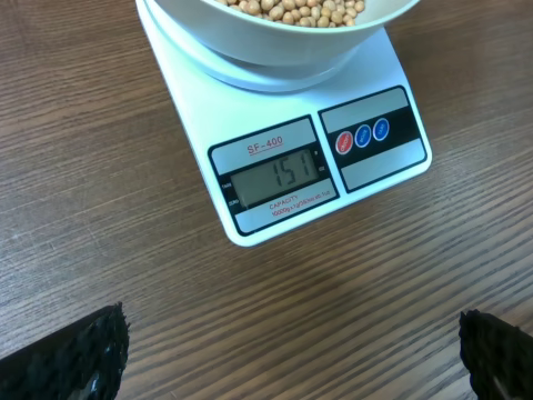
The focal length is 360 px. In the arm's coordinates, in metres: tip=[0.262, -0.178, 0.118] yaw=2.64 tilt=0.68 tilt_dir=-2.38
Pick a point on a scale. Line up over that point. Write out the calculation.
Scale: at (305, 132)
Spot straight below the gripper: (250, 293)
Error right in the image ≈ 0.029 m
Error up in the image ≈ 0.098 m
Image right, in the arm's axes = (cos(yaw), sin(yaw)) = (cos(2.64), sin(2.64)) = (-0.877, 0.481)
Image up, in the arm's axes = (-sin(yaw), cos(yaw)) = (-0.481, -0.877)
Move = error right × image right + error up × image up = 0.029 × (-0.877, 0.481) + 0.098 × (-0.481, -0.877) = (-0.073, -0.072) m
Goal = tip + move = (0.262, -0.178) + (-0.073, -0.072) = (0.189, -0.250) m
Distance to move = √((-0.073)² + (-0.072)²) = 0.103 m
Lined up before moving (within 0.02 m)? 0.103 ≥ 0.02, so no
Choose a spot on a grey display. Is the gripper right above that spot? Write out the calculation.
Grey display: at (285, 172)
Spot straight below the gripper: (250, 293)
Error right in the image ≈ 0.017 m
Error up in the image ≈ 0.072 m
Image right, in the arm's axes = (cos(yaw), sin(yaw)) = (cos(2.64), sin(2.64)) = (-0.877, 0.481)
Image up, in the arm's axes = (-sin(yaw), cos(yaw)) = (-0.481, -0.877)
Move = error right × image right + error up × image up = 0.017 × (-0.877, 0.481) + 0.072 × (-0.481, -0.877) = (-0.050, -0.055) m
Goal = tip + move = (0.262, -0.178) + (-0.050, -0.055) = (0.212, -0.233) m
Distance to move = √((-0.050)² + (-0.055)²) = 0.074 m
Lined up (within 0.02 m)? 0.074 ≥ 0.02, so no
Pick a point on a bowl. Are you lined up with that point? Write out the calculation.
Bowl: at (263, 42)
Spot straight below the gripper: (250, 293)
Error right in the image ≈ -0.008 m, after correcting for the viewing angle (in raw pixels, the point is right of the landing spot)
Error up in the image ≈ 0.110 m
Image right, in the arm's axes = (cos(yaw), sin(yaw)) = (cos(2.64), sin(2.64)) = (-0.877, 0.481)
Image up, in the arm's axes = (-sin(yaw), cos(yaw)) = (-0.481, -0.877)
Move = error right × image right + error up × image up = -0.008 × (-0.877, 0.481) + 0.110 × (-0.481, -0.877) = (-0.046, -0.100) m
Goal = tip + move = (0.262, -0.178) + (-0.046, -0.100) = (0.216, -0.278) m
Distance to move = √((-0.046)² + (-0.100)²) = 0.110 m
Lined up (within 0.02 m)? 0.110 ≥ 0.02, so no
